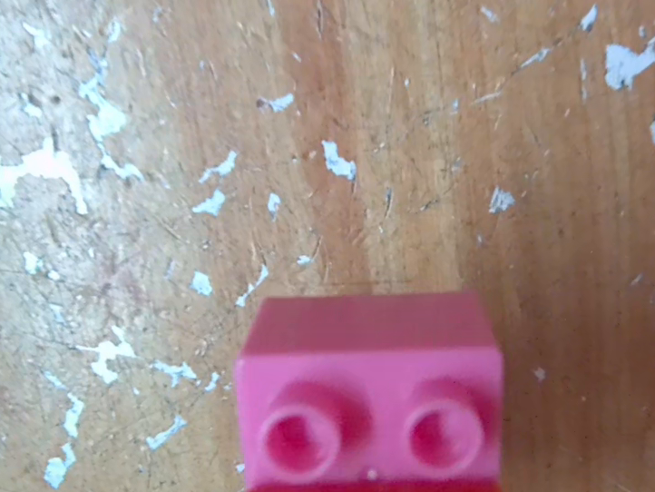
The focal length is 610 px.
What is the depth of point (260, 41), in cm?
15.1
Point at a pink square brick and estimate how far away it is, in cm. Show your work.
Pixel: (364, 375)
Endpoints: (236, 392), (502, 385)
Span in pixels = sqrt((502 - 236)^2 + (392 - 385)^2) = 266 px
Actual span ≈ 3.2 cm
Distance from the camera = focal length * actual span / span in pixels = 610 * 3.2 / 266 = 7.3 cm
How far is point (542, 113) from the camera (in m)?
0.157
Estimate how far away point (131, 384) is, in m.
0.178
